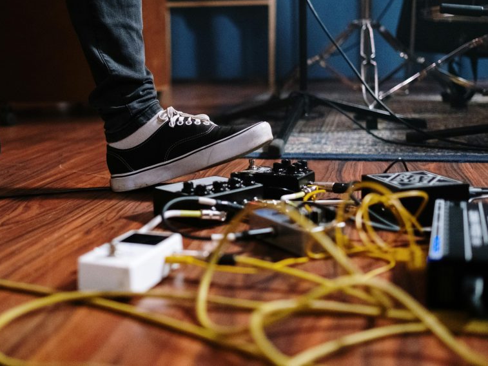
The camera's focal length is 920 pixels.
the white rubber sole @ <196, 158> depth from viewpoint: 5 feet
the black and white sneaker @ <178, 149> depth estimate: 5 feet
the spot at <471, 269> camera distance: 3 feet
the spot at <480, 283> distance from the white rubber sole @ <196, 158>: 2 feet
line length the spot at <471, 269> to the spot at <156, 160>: 2 feet
